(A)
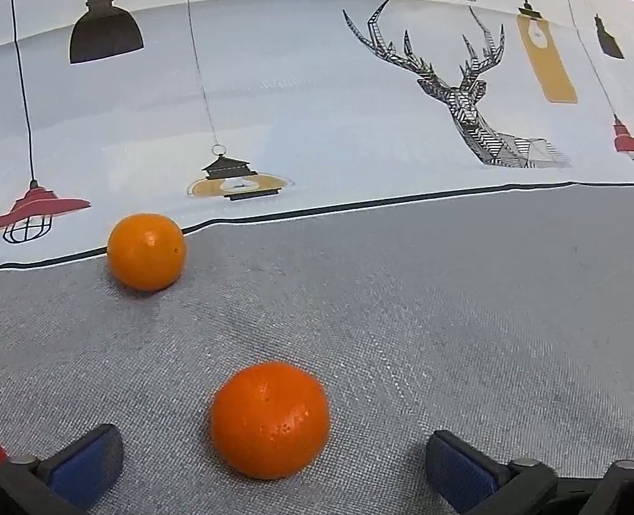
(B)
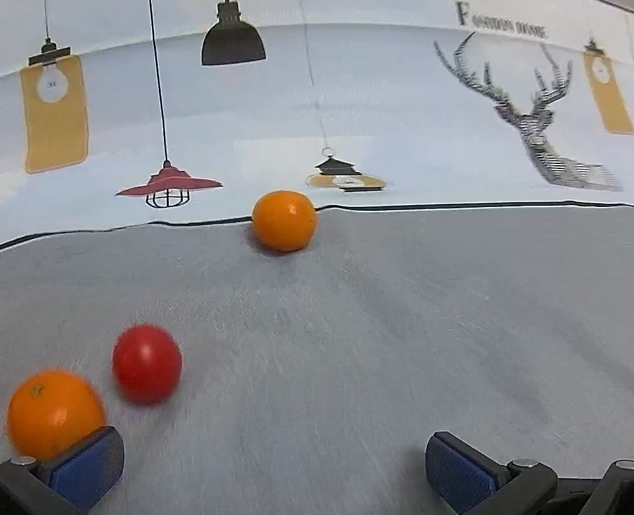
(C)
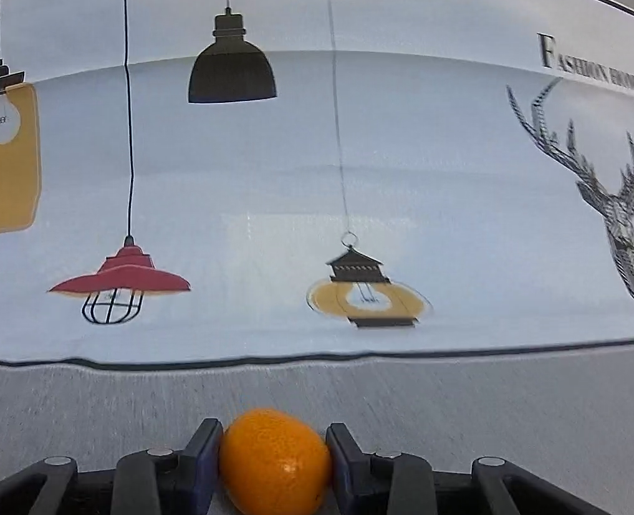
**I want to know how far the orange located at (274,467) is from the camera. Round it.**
11 centimeters.

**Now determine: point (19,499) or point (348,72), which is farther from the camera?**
Point (348,72).

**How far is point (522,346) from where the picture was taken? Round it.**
22 centimeters.

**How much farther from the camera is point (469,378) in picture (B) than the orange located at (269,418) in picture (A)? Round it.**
6 centimeters.

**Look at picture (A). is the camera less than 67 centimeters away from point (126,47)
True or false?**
True.

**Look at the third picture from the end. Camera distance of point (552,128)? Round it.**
43 centimeters.

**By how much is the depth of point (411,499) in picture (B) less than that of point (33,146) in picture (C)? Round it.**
13 centimeters.

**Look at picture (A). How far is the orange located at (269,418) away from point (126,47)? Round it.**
30 centimeters.

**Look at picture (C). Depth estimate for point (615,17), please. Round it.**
31 centimeters.

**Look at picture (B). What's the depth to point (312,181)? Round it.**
35 centimeters.

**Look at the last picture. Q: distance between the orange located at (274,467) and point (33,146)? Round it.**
27 centimeters.

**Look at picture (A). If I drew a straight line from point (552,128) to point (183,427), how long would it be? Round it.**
45 centimeters.

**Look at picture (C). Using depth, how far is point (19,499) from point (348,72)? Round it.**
29 centimeters.

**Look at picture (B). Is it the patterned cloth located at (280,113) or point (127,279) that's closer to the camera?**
Point (127,279).

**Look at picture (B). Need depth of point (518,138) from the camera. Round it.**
43 centimeters.

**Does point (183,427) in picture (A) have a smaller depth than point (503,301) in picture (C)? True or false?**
True.

